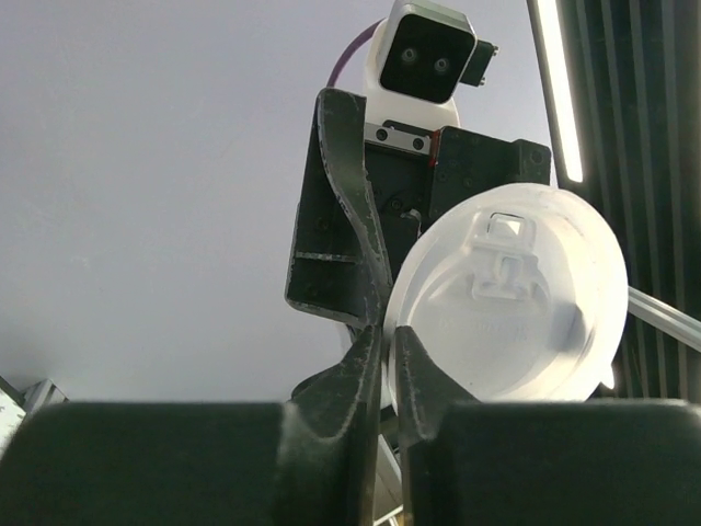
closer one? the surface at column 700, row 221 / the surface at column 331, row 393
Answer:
surface at column 331, row 393
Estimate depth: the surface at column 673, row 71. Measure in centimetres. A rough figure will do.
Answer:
199
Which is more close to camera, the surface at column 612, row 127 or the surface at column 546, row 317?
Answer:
surface at column 546, row 317
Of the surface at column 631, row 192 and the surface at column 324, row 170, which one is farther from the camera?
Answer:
surface at column 631, row 192
